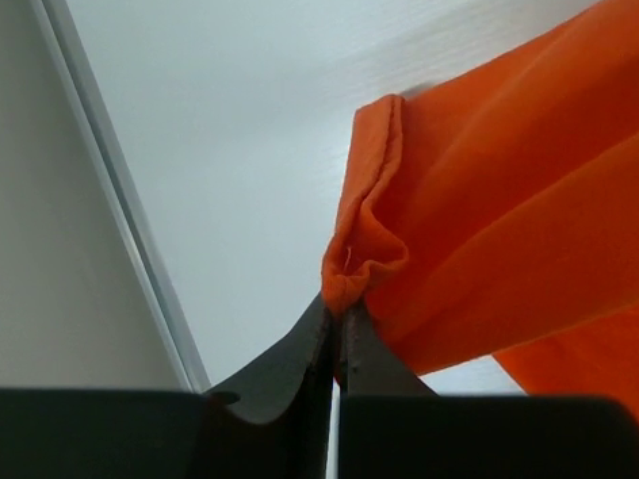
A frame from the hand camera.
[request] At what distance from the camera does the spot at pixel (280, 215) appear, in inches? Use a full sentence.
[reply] The spot at pixel (280, 215) appears at a camera distance of 12.9 in.
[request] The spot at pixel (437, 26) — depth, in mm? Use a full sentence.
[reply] The distance between the lens and the spot at pixel (437, 26) is 262 mm.
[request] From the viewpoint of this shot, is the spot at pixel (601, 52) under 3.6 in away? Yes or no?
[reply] No
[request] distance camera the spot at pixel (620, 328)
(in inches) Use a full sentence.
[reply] The estimated depth of the spot at pixel (620, 328) from the camera is 9.5 in.
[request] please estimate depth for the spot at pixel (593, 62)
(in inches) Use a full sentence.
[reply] In camera coordinates, the spot at pixel (593, 62) has a depth of 7.6 in.
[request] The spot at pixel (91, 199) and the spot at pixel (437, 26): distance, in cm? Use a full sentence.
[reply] A straight line from the spot at pixel (91, 199) to the spot at pixel (437, 26) would be 28.4 cm long.
